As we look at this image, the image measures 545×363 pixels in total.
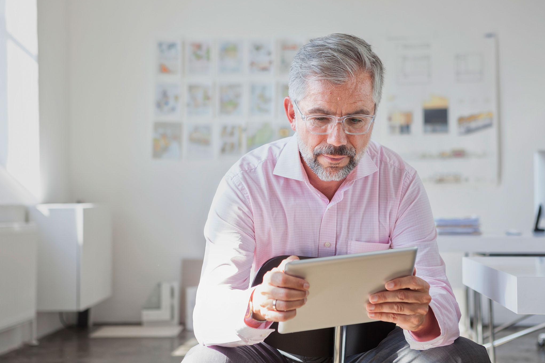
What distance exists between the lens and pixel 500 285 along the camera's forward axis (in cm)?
123

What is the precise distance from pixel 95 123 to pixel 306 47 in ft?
10.1

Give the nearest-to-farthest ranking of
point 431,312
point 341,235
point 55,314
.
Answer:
1. point 431,312
2. point 341,235
3. point 55,314

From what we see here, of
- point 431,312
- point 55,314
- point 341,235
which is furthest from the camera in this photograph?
point 55,314

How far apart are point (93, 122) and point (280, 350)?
128 inches

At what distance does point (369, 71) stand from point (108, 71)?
3213mm

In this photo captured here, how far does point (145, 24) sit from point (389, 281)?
12.0 feet

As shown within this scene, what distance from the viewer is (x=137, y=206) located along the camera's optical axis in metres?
4.01

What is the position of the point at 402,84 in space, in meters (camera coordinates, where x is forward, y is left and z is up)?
(3.97, -1.05, 0.78)

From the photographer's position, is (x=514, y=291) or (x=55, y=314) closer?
(x=514, y=291)

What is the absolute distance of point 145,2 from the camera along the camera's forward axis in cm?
406

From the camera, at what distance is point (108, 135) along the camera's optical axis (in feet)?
13.3

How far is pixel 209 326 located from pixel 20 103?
3.00 meters

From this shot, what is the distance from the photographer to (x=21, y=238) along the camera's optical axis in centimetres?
303

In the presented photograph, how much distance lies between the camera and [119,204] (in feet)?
13.2

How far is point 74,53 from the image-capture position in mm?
4074

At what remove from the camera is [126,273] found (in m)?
4.00

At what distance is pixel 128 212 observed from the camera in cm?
401

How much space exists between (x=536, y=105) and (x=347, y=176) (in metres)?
3.15

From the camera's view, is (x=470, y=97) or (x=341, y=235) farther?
(x=470, y=97)

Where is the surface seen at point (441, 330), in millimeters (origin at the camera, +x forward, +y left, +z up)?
(1127, -388, -341)

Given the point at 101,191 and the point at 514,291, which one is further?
the point at 101,191

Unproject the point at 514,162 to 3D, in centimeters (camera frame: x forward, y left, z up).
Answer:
(388, -191, 15)
